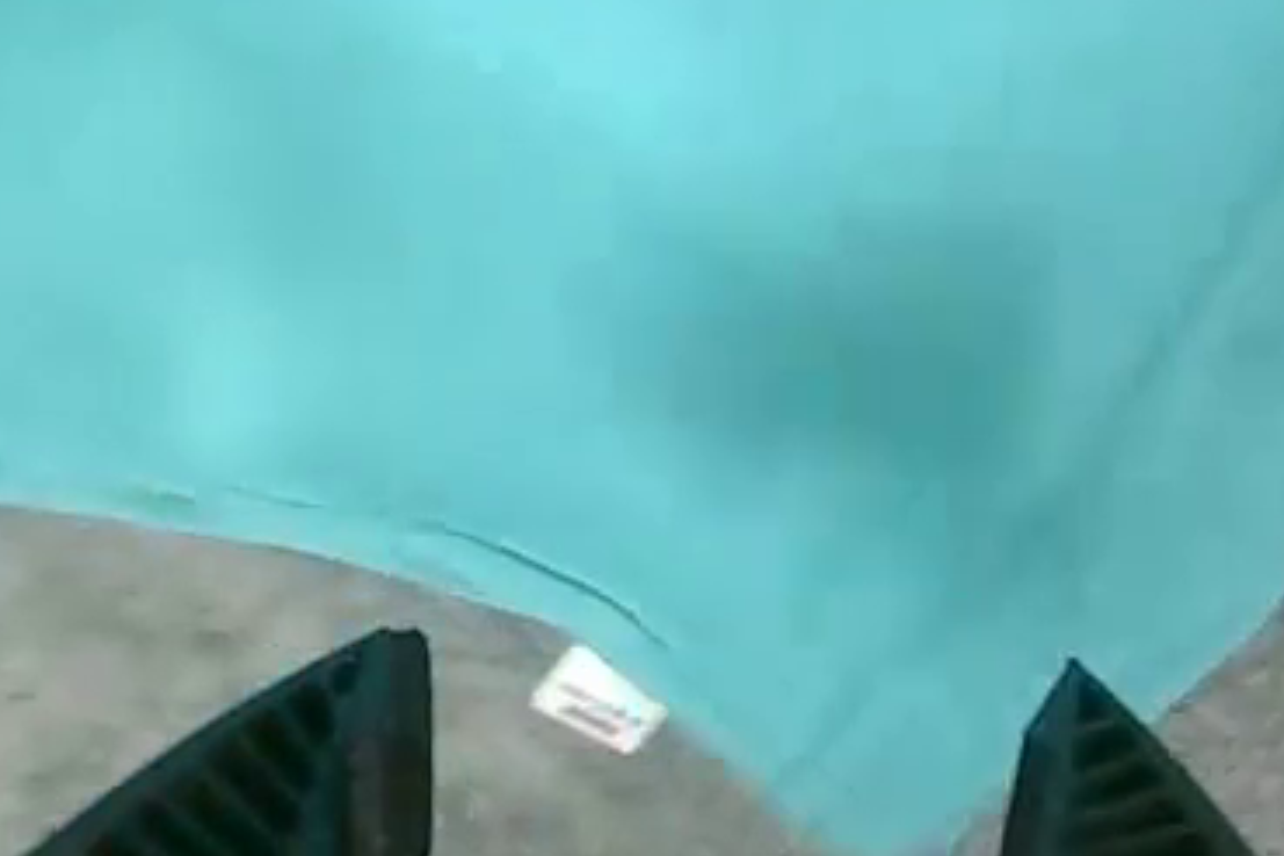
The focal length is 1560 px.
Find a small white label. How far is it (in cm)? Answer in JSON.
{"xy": [593, 708], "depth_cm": 19.6}
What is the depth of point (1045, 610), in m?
0.190
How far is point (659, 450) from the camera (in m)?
0.180
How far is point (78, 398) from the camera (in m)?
0.176
